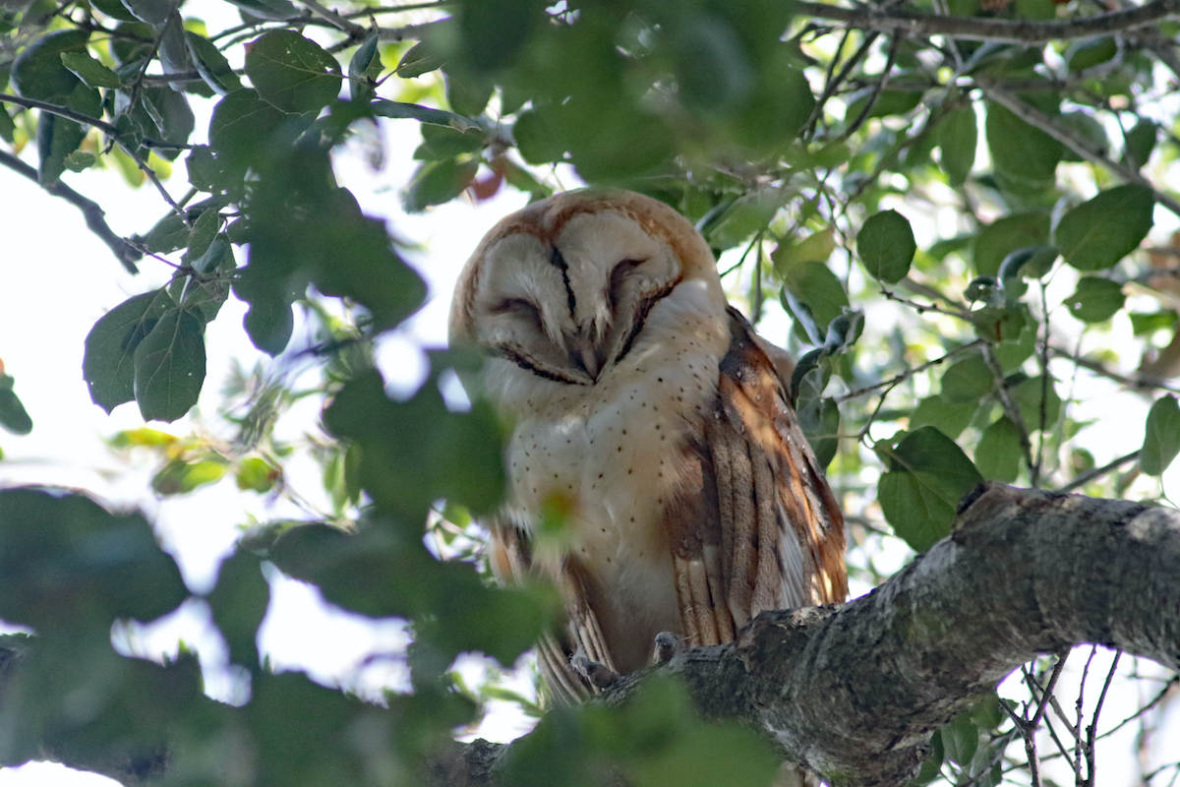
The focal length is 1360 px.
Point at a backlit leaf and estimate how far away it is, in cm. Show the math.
Location: (925, 486)
Opposite edges: (911, 546), (938, 431)
Size in the image = sqrt((938 - 911)^2 + (546 - 431)^2) = 118 px
Real size: about 6.6 cm
Distance = focal length * real size / size in the image = 1360 * 6.6 / 118 = 76.1 cm
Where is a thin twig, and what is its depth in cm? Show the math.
Location: (910, 372)
Opposite edges: (838, 401), (985, 340)
Size in the image = sqrt((985 - 838)^2 + (401 - 340)^2) = 159 px
Real size: about 9.1 cm
Distance = focal length * real size / size in the image = 1360 * 9.1 / 159 = 77.8 cm
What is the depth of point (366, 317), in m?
0.37
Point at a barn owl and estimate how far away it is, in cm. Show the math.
Location: (638, 437)
Opposite edges: (554, 196), (716, 642)
Size in the image = sqrt((716 - 554)^2 + (642 - 196)^2) = 475 px
Real size: about 27.5 cm
Distance = focal length * real size / size in the image = 1360 * 27.5 / 475 = 78.7 cm
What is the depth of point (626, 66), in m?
0.36
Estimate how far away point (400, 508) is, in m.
0.36
